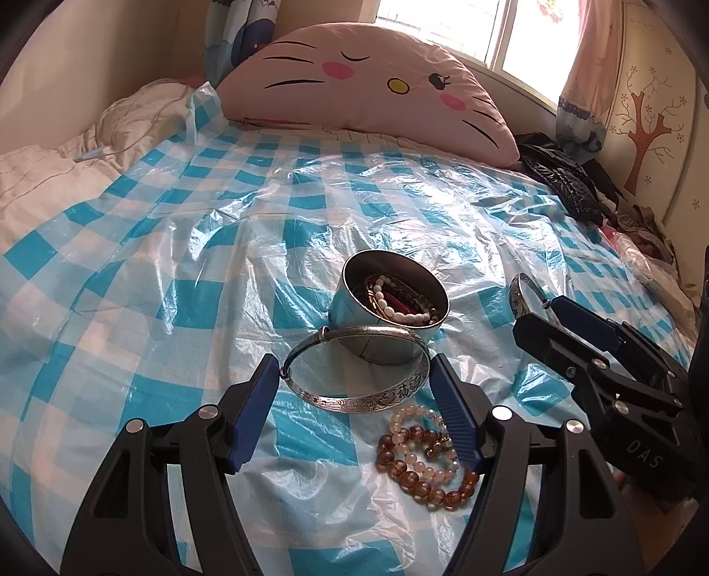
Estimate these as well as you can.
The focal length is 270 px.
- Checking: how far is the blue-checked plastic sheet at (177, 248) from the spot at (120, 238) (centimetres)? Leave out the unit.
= 7.9
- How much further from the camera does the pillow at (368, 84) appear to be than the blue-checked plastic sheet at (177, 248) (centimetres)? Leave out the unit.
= 42.0
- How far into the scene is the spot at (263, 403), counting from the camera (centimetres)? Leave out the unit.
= 9.6
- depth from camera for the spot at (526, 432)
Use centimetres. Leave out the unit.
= 6.0
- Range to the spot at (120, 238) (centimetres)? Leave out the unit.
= 22.2
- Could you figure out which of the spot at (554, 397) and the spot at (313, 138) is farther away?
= spot at (313, 138)
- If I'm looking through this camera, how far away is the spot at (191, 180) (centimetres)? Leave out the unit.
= 39.4
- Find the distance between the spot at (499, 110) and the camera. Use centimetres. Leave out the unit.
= 89.8
